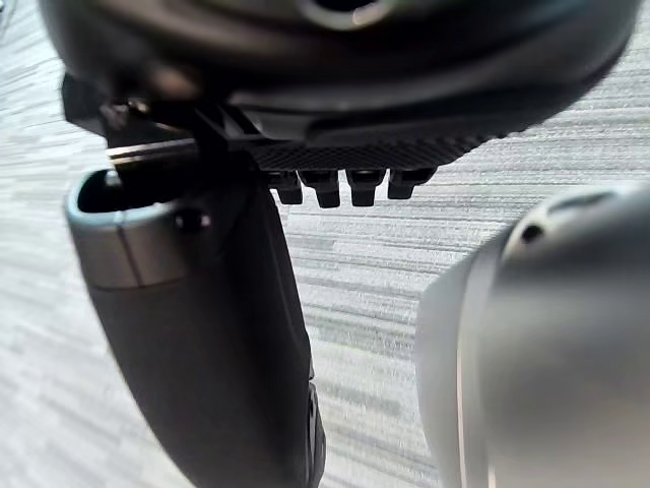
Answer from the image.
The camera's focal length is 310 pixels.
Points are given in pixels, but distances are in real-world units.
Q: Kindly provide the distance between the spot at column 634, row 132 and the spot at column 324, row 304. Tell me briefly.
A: The distance is about 59.6 centimetres.
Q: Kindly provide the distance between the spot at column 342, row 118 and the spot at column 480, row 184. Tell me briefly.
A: The distance is about 59.7 centimetres.
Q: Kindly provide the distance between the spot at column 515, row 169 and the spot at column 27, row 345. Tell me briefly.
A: The distance is about 142.5 centimetres.
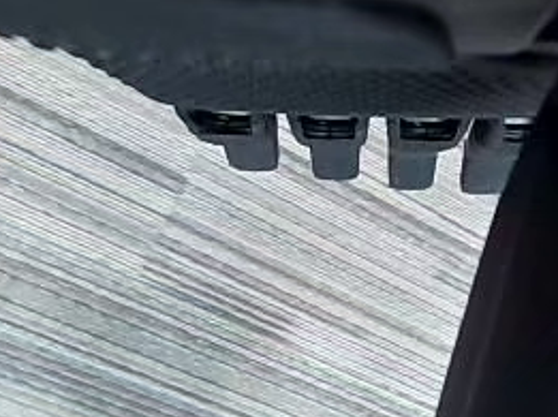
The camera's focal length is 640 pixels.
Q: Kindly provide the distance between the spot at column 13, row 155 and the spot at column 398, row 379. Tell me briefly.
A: The distance is about 37.1 centimetres.
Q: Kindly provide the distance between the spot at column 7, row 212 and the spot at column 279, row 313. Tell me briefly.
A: The distance is about 22.5 centimetres.
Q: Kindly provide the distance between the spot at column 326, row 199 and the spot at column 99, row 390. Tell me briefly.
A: The distance is about 24.6 centimetres.
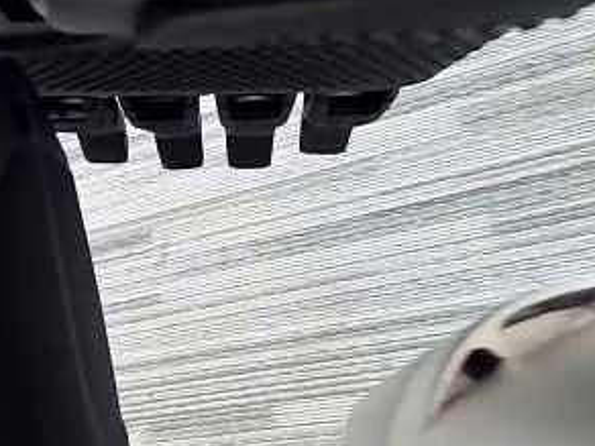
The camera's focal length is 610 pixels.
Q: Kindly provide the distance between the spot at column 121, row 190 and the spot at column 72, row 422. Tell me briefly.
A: The distance is about 60.0 centimetres.
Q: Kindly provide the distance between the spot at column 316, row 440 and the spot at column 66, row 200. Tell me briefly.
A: The distance is about 52.9 centimetres.
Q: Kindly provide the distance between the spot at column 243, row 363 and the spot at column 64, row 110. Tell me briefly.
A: The distance is about 51.9 centimetres.
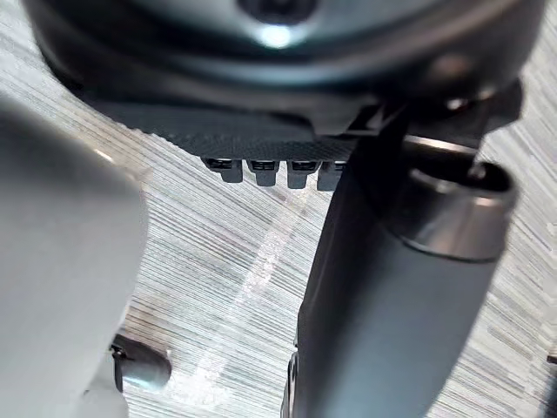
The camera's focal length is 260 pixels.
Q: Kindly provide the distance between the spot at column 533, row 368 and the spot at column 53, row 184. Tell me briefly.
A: The distance is about 142.6 centimetres.
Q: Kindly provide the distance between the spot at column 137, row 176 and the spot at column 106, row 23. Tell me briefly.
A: The distance is about 52.6 centimetres.
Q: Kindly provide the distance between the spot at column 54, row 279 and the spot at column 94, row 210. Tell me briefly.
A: The distance is about 4.3 centimetres.
